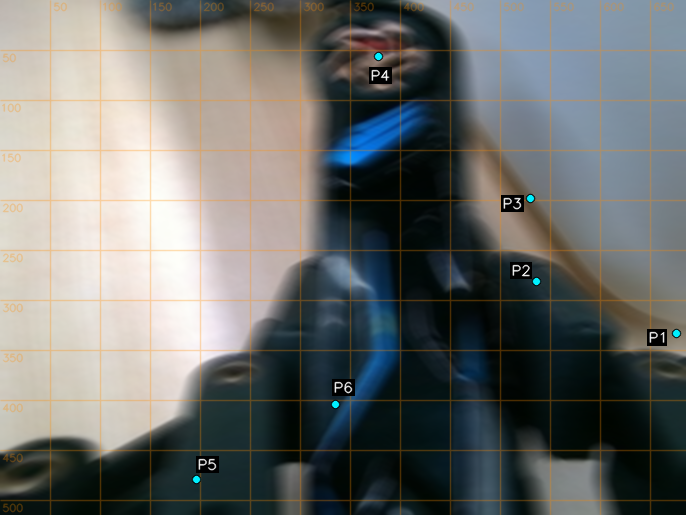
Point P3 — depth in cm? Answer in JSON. {"answer_cm": 14.1}
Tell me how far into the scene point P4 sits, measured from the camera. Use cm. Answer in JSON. {"answer_cm": 7.7}
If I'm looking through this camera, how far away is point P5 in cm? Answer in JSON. {"answer_cm": 5.1}
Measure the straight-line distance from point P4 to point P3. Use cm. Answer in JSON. {"answer_cm": 8.4}
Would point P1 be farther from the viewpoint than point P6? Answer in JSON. {"answer": true}
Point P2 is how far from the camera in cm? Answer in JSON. {"answer_cm": 8.2}
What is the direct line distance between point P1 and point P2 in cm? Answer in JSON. {"answer_cm": 7.0}
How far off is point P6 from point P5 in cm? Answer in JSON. {"answer_cm": 2.3}
